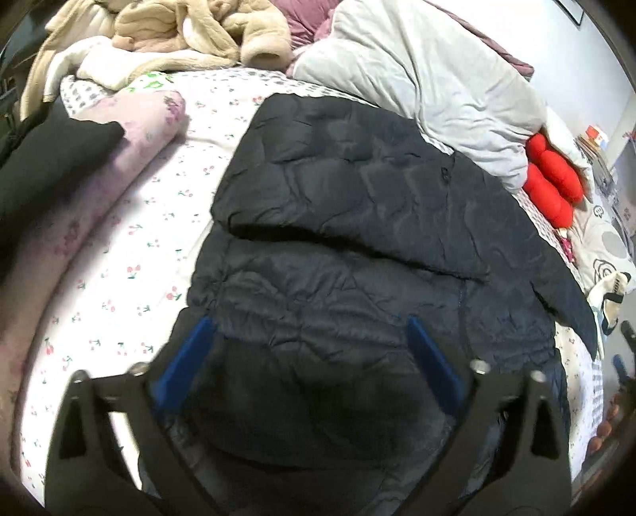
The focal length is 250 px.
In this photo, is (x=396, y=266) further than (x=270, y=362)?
Yes

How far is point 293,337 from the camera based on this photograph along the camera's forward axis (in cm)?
18.2

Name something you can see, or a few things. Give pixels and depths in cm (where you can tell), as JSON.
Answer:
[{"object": "flowered bed sheet", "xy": [139, 237], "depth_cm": 20.2}, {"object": "dark garment", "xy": [43, 167]}, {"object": "red cushion", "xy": [552, 174]}, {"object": "dark navy quilted jacket", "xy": [357, 206], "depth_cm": 22.5}, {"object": "pink floral pillow", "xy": [99, 167]}, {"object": "grey duvet", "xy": [417, 79], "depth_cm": 44.5}]

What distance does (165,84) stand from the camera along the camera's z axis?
12.93 inches

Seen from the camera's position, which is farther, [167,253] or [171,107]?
[171,107]

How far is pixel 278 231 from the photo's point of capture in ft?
0.67

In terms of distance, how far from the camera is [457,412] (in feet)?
0.18

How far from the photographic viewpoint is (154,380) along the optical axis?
2.52 inches

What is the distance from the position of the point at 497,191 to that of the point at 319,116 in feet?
1.22

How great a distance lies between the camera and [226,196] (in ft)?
0.72

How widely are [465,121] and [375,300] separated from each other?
0.57 meters

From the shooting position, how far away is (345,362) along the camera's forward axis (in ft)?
0.58

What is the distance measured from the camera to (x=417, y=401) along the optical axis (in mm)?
157

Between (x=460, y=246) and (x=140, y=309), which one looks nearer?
(x=140, y=309)

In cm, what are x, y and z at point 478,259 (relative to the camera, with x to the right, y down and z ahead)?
(23.6, 0.9, 28.1)

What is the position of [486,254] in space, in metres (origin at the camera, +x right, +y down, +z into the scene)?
(0.259, 0.003, 0.291)

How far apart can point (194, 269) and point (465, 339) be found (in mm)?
293

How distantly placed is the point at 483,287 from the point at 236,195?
12.36 inches
